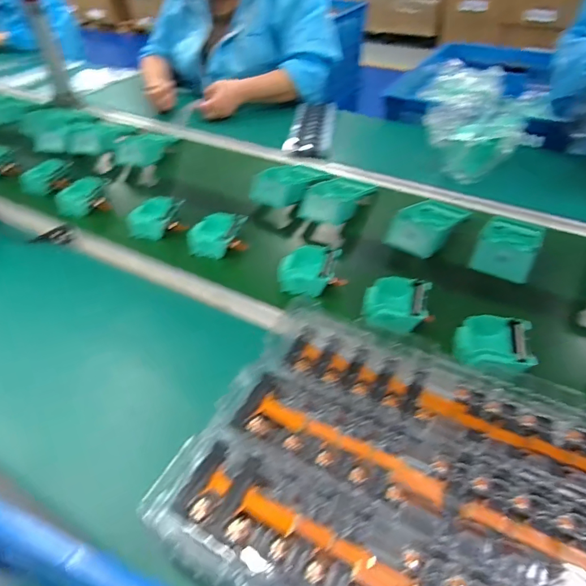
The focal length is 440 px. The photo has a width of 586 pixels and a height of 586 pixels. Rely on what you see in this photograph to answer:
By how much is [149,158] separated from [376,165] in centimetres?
59.4

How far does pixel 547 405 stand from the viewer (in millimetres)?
411

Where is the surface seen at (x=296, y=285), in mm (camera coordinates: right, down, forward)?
(5, -10, 639)

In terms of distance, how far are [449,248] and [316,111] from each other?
709 millimetres

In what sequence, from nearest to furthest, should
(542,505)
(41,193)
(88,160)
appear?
(542,505) → (41,193) → (88,160)

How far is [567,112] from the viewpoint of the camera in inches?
45.38

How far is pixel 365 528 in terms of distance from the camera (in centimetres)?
34.5

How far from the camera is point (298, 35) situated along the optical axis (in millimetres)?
1244

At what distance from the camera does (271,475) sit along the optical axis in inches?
14.68

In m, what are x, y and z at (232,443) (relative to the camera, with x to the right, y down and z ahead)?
(-0.054, 0.135, 0.389)

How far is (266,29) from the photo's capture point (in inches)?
49.14

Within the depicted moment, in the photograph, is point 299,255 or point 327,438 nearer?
point 327,438

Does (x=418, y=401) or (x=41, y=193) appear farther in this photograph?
(x=41, y=193)

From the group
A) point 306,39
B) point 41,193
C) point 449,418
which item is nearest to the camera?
point 449,418

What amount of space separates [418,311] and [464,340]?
67mm

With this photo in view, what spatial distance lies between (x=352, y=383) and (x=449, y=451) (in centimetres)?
11.4

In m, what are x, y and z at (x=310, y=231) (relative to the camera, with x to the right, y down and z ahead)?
(0.032, -0.113, 0.798)

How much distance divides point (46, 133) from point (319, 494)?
41.51 inches

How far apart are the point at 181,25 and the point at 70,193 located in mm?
796

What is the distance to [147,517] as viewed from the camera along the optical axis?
1.154 feet

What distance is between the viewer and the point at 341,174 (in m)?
0.976

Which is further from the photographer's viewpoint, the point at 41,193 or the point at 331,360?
the point at 41,193

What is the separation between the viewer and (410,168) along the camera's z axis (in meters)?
1.097
